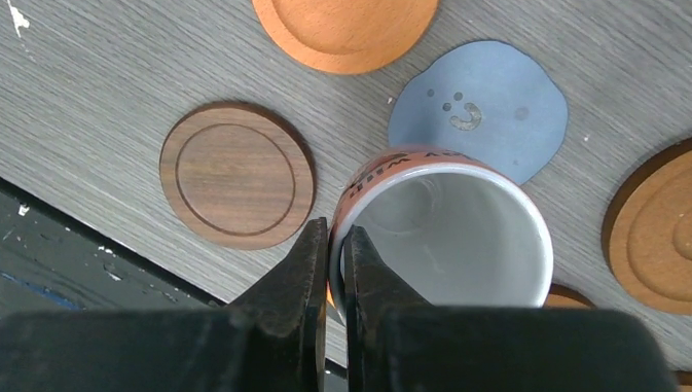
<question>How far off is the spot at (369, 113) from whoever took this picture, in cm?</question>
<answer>23.3 cm</answer>
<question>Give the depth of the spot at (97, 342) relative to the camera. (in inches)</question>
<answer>1.3 in</answer>
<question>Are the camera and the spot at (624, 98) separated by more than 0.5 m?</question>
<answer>nope</answer>
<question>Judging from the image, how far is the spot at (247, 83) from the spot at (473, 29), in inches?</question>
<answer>4.6 in</answer>
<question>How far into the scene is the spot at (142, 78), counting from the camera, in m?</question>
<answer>0.235 m</answer>
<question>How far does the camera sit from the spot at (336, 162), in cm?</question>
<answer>24.7 cm</answer>
